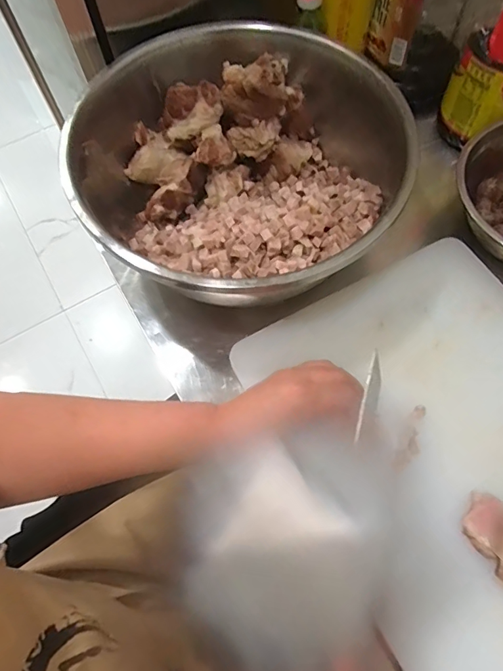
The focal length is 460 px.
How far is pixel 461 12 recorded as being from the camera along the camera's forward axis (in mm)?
630

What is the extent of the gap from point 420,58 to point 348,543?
1.905 feet

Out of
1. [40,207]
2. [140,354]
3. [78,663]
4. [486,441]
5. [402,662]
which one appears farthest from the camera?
[40,207]

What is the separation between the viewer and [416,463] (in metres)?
0.43

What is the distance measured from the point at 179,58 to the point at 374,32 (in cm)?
25.2

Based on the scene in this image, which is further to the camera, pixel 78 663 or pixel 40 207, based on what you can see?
pixel 40 207

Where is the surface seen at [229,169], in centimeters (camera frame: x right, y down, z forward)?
(-2.5, -19.3, 53.8)

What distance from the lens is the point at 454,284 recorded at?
0.50 meters

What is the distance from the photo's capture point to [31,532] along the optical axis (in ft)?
1.78

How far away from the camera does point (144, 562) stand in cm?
48.5

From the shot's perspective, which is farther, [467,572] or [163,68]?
[163,68]

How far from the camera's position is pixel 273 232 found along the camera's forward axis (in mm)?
444

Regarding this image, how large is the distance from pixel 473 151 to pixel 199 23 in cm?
34.9

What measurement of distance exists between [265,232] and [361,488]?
0.25 meters

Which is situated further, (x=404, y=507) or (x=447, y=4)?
(x=447, y=4)

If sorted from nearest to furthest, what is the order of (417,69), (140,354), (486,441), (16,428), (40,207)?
(16,428), (486,441), (417,69), (140,354), (40,207)

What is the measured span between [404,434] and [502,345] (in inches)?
5.88

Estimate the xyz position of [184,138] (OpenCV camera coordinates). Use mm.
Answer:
(-80, -236, 556)

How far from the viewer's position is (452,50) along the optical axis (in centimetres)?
58.1

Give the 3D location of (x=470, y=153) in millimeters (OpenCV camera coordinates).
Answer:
(255, -212, 540)

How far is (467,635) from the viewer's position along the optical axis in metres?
0.39

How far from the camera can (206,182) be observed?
57.8 centimetres

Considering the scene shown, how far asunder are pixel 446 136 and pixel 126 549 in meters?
0.67
